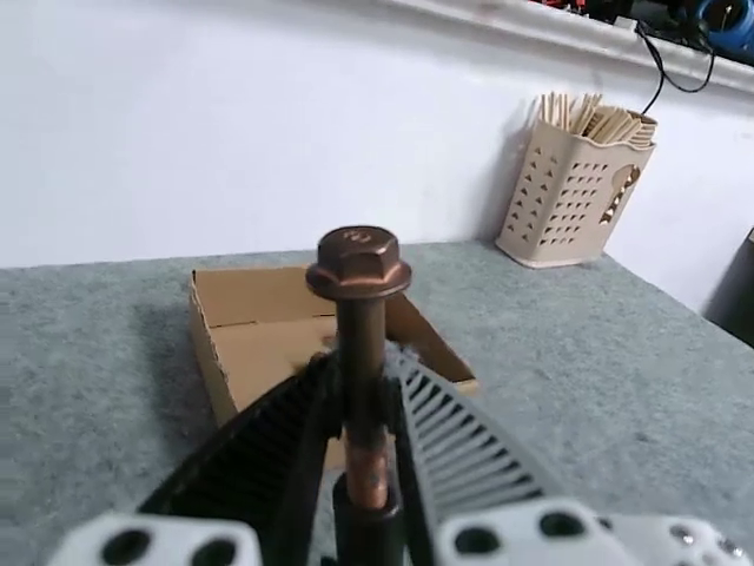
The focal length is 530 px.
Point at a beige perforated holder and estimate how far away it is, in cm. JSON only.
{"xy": [577, 183], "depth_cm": 58.2}
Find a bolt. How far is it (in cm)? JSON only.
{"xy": [359, 270], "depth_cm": 10.3}
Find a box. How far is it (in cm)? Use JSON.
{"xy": [260, 324], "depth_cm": 41.4}
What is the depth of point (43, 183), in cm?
39.2
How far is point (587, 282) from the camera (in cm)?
62.6
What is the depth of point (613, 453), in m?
0.382
